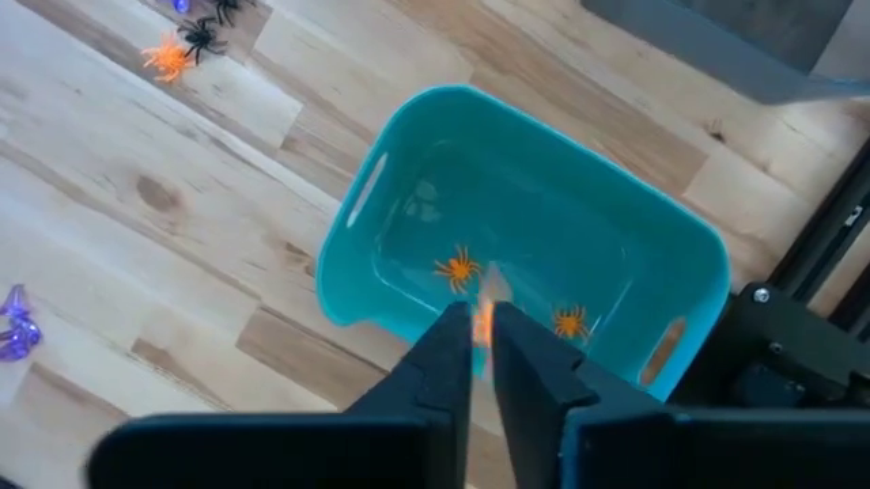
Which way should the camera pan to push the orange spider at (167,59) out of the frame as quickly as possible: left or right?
right
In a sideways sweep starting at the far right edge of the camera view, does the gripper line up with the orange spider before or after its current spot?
after
